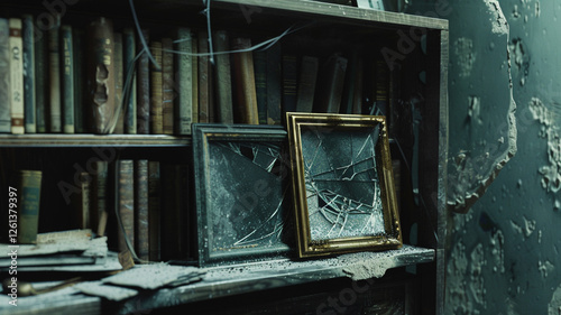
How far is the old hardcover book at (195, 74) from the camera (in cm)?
131.7
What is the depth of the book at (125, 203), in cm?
122.4
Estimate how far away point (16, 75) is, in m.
1.100
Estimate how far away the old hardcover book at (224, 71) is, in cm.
135.1
